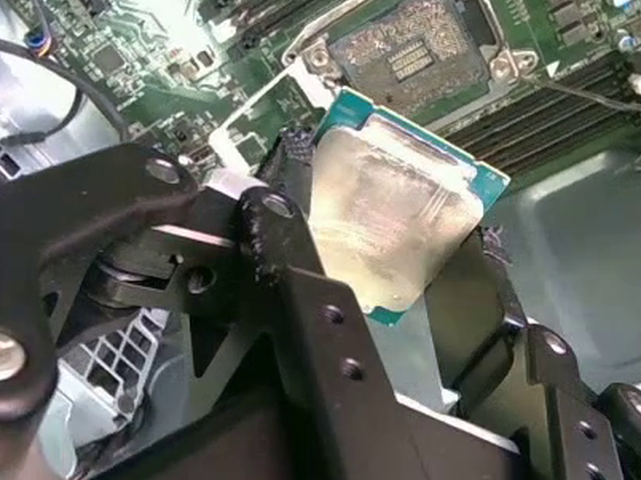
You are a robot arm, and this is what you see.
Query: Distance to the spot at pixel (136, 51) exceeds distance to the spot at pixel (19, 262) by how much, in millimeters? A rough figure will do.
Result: 225 millimeters
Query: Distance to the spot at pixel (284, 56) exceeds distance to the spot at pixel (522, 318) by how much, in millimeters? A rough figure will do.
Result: 169 millimeters
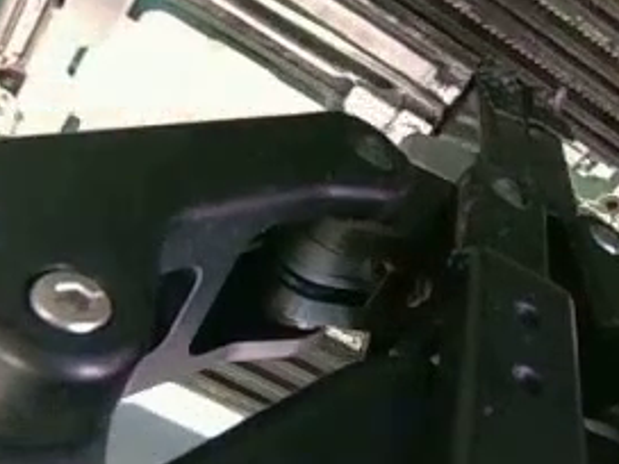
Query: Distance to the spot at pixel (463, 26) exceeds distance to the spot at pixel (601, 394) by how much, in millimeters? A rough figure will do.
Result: 59 millimeters
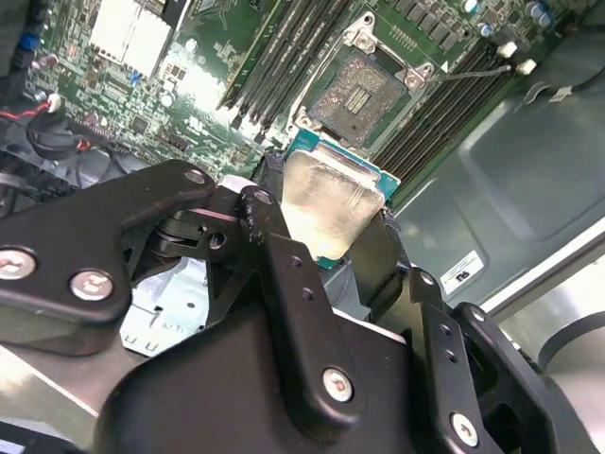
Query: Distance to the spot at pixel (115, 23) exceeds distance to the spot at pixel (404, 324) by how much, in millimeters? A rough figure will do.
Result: 149 millimeters
